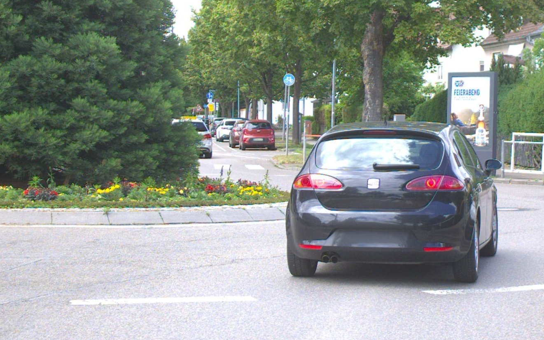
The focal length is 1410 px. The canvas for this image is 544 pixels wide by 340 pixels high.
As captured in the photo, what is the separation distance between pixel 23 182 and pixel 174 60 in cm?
319

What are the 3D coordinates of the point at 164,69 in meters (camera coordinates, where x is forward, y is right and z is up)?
(23.60, -1.80, 1.67)

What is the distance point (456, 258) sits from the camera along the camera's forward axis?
12.0m

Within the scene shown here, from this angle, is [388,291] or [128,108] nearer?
[388,291]

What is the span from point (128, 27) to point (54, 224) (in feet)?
17.4

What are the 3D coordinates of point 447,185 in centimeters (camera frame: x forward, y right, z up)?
(1194, 149, -13)

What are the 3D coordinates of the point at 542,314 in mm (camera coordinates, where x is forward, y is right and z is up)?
(10901, 2089, -1111)

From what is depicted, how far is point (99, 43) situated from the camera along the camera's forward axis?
2210 centimetres

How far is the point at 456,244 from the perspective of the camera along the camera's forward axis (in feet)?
38.7

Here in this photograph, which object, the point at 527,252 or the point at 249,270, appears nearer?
the point at 249,270

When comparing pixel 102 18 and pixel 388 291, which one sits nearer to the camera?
pixel 388 291

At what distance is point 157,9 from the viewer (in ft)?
76.5

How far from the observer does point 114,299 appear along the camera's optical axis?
11460mm

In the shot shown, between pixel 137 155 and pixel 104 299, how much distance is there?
11.4 meters

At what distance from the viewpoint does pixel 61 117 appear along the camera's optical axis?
2204 cm

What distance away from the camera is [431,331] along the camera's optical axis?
10097 mm

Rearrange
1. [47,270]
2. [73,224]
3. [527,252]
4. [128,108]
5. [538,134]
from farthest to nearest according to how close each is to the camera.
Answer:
[538,134] → [128,108] → [73,224] → [527,252] → [47,270]

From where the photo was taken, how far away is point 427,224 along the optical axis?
39.0ft

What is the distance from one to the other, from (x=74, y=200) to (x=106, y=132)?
1.77m

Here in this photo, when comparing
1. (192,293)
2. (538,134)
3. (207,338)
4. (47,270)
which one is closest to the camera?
(207,338)

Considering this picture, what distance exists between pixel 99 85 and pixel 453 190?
1147cm

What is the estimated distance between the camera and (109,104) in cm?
2251

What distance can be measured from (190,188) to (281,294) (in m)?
10.6
